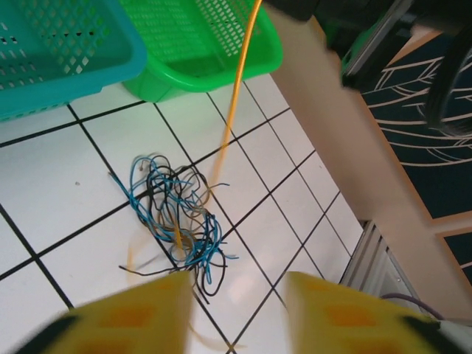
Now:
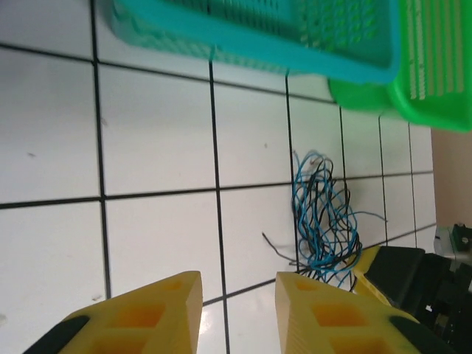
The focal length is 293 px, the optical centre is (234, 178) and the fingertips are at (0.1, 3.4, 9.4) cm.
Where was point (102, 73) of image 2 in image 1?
out of view
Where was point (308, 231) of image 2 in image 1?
[171, 233]
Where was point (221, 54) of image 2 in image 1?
out of view
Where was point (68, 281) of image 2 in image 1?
out of view
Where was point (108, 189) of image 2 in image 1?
out of view
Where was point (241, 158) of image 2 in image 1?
[50, 211]
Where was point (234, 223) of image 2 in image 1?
[75, 277]
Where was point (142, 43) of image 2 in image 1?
out of view
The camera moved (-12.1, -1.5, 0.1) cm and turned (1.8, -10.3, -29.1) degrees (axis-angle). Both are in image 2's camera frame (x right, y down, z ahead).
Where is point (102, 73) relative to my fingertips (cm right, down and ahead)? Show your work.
Same point in image 1: out of view, so can't triangulate
Estimated depth ≈ 21.4 cm
Right of the camera = (x − centre x) × depth / focal length = (102 − 234) × 21.4 / 293 = -9.6 cm
Down from the camera = (y − centre y) × depth / focal length = (73 − 178) × 21.4 / 293 = -7.7 cm
Offset = (right, down, depth) − fingertips = (-9.6, -7.7, 21.4) − (0.1, 3.4, 9.4) = (-9.7, -11.1, 12.0) cm
Would closing now pinch that exact spot? no
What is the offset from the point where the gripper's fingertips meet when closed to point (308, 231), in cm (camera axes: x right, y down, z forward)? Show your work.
Same point in image 1: (171, 233)
Lens distortion: small
With the camera's turn undone = (171, 233) rotated by (-1.8, 10.3, 29.1) degrees = (202, 217)
Shift in x = 202 − 308 = -106 px
Pixels from centre = 202 − 234 = -32 px
Depth = (focal length × move right − pixels from centre × move ahead) / shift = (293 × (-12.1) − (-32) × 0.1) / (-106) = (-3545.3 − (-3.2)) / (-106) = -3542.1 / (-106) = 33.4 cm
Right of the camera = (x − centre x) × depth / focal length = (308 − 234) × 33.4 / 293 = 8.4 cm
Down from the camera = (y − centre y) × depth / focal length = (231 − 178) × 33.4 / 293 = 6.0 cm
Offset = (right, down, depth) − fingertips = (8.4, 6.0, 33.4) − (0.1, 3.4, 9.4) = (8.3, 2.6, 24.0) cm
Would closing now pinch that exact spot? no
